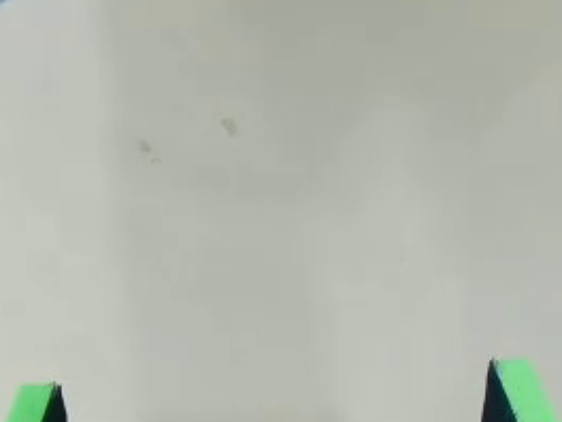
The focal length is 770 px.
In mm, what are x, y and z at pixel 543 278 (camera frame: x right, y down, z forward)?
(158, 42, 444)

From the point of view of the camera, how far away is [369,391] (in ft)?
1.456

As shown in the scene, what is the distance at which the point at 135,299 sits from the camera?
18.73 inches

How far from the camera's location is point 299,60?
0.495 meters

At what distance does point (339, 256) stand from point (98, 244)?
0.505 feet

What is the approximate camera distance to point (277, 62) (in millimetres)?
498

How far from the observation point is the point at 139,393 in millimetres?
462

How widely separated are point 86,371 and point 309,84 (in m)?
0.232

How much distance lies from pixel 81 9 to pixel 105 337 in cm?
23.4

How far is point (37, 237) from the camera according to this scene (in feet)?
1.620

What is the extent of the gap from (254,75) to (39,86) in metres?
0.154

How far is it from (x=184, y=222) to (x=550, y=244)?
22.7 centimetres

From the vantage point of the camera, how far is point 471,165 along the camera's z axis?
465 mm

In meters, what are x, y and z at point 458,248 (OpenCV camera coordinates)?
(0.107, 0.023, 0.455)

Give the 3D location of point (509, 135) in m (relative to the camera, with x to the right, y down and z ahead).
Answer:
(0.143, -0.045, 0.465)

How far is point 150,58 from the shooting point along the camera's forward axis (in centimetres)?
51.1

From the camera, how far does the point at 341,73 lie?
1.607 ft

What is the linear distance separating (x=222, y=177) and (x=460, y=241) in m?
0.153
